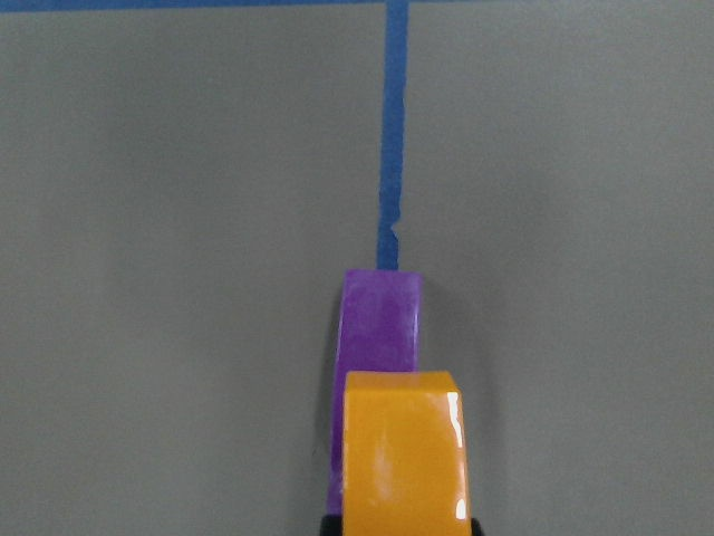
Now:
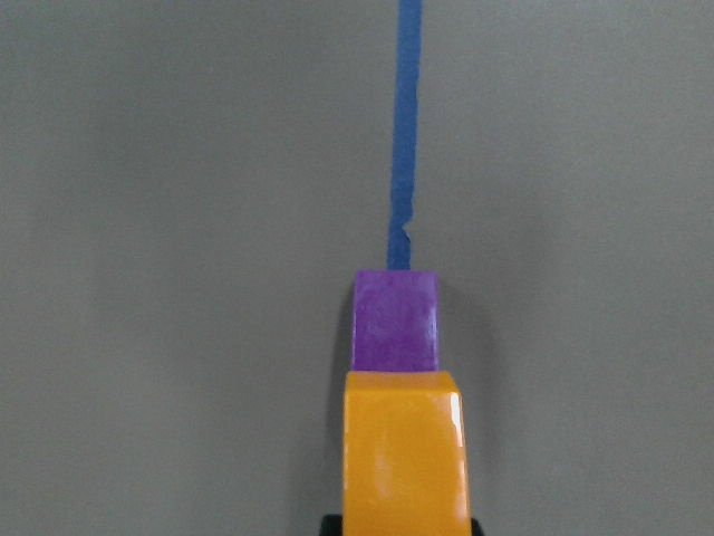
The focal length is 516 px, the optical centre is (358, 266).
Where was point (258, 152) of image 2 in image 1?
[253, 157]
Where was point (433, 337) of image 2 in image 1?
[417, 337]
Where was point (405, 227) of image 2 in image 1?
[393, 227]
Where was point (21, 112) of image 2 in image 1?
[32, 122]
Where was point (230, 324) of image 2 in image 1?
[226, 322]
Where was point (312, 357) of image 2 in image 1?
[304, 354]
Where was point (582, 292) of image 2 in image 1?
[566, 290]
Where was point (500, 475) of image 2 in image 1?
[487, 469]
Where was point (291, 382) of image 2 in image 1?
[284, 378]
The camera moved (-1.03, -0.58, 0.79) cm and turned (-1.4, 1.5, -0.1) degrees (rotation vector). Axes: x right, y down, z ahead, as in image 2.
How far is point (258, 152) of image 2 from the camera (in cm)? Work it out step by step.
Same point in image 1: (253, 157)
Lens distortion: small
With the camera's turn undone = (253, 157) rotated by (1.4, -1.5, 0.1) degrees = (238, 143)
Disparity in x = 238 − 258 = -20 px
Pixels from centre = 238 − 358 = -120 px
Depth = (focal length × move right − pixels from centre × move ahead) / disparity = (516 × (-1.03) − (-120) × 0.79) / (-20) = (-531.48 − (-94.8)) / (-20) = -436.68 / (-20) = 21.8 cm
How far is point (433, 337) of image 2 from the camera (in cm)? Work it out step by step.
Same point in image 1: (417, 337)
Lens distortion: small
With the camera's turn undone = (417, 337) rotated by (1.4, -1.5, 0.1) degrees = (403, 324)
Disparity in x = 403 − 433 = -30 px
Pixels from centre = 403 − 358 = 45 px
Depth = (focal length × move right − pixels from centre × move ahead) / disparity = (516 × (-1.03) − 45 × 0.79) / (-30) = (-531.48 − 35.55) / (-30) = -567.03 / (-30) = 18.9 cm
